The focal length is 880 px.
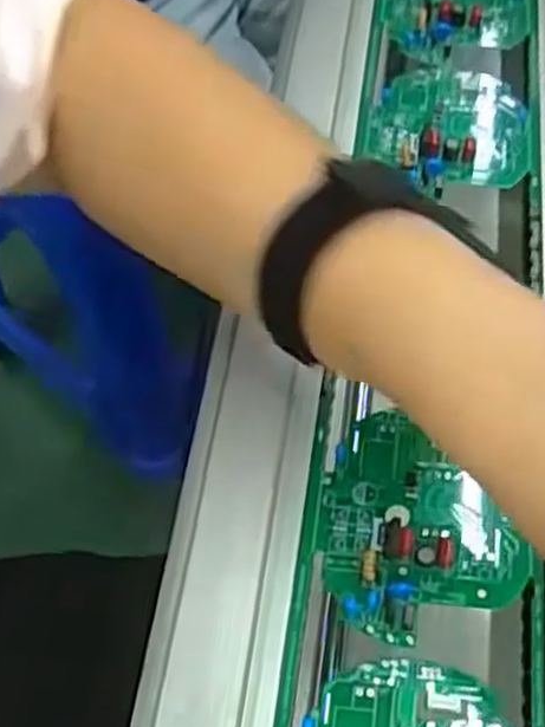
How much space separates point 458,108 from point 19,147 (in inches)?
10.15

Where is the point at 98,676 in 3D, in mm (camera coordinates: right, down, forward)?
(-95, 176, 514)

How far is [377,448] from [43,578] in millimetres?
276

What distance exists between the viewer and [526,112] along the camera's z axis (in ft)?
1.503

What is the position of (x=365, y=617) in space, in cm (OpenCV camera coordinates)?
(3.6, 9.5, 32.9)

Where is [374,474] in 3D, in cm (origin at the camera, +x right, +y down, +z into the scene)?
(4.2, 4.6, 36.0)

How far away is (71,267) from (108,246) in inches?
2.35

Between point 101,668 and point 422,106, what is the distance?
1.182ft

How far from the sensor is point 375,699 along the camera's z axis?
315 millimetres

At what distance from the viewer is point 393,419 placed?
371 mm

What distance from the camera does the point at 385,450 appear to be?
36.5 centimetres

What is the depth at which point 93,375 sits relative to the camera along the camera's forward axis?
103.7cm

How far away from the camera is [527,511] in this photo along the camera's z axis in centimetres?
23.2

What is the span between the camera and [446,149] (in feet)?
1.447

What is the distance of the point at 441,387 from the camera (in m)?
0.243

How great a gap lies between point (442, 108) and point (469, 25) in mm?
62

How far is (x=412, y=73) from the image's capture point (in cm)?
48.1
